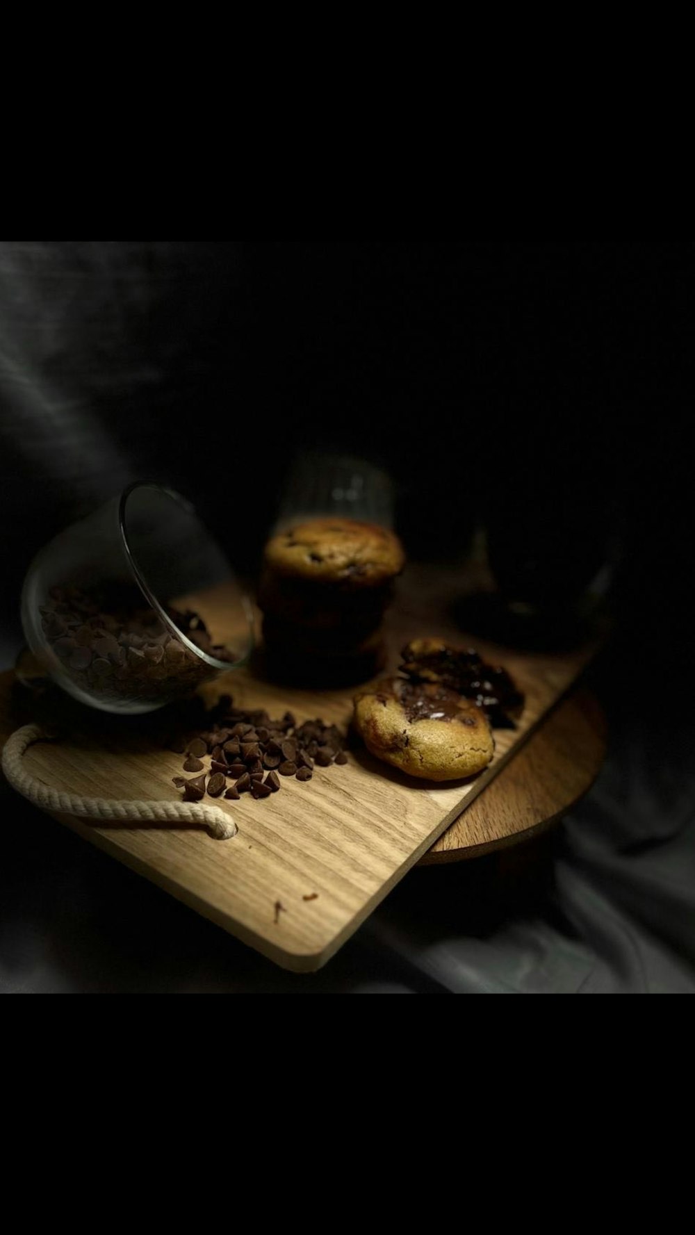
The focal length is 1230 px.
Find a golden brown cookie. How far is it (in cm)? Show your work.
Location: (424, 729)
Opposite edges: (354, 703), (491, 755)
Size in pixels = √((491 - 354)² + (755 - 703)²) = 147 px
Real size ≈ 6.6 cm
Distance = focal length · real size / size in pixels = 1230 · 6.6 / 147 = 55.2 cm
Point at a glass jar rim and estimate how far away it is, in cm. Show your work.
Location: (151, 592)
Opposite edges: (126, 486), (225, 668)
Size in pixels = √((225 - 126)² + (668 - 486)²) = 207 px
Real size ≈ 9.0 cm
Distance = focal length · real size / size in pixels = 1230 · 9.0 / 207 = 53.5 cm
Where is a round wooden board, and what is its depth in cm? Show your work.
Location: (532, 783)
Opposite edges: (421, 864), (601, 714)
Size in pixels = √((601 - 421)² + (864 - 714)²) = 234 px
Real size ≈ 11.2 cm
Distance = focal length · real size / size in pixels = 1230 · 11.2 / 234 = 58.9 cm
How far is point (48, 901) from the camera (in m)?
0.576
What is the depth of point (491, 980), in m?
0.570
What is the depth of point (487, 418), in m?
0.775
